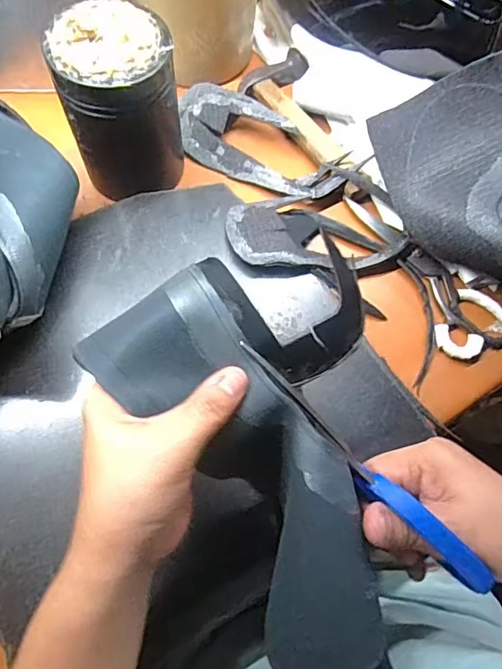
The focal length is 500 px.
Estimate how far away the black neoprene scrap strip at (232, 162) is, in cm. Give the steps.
Edge pixels: (178, 103), (351, 180)
True size ≈ 19.1 cm
Size in the image = √((351 - 178)² + (180 - 103)²) = 189 px
Depth = focal length × true size / size in the image = 500 × 19.1 / 189 = 50.5 cm
